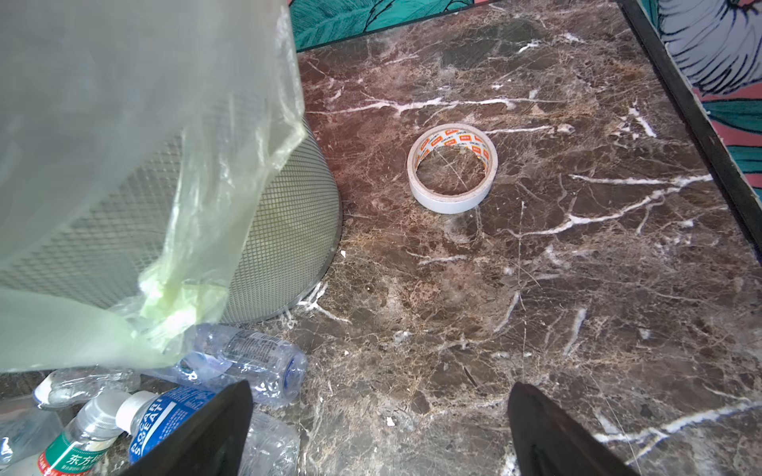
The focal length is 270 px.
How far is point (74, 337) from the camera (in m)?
0.114
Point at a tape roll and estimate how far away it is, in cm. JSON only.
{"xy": [448, 134], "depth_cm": 29.9}
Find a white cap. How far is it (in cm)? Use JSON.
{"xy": [133, 404], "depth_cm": 24.4}
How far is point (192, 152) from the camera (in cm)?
10.2
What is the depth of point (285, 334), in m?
0.279
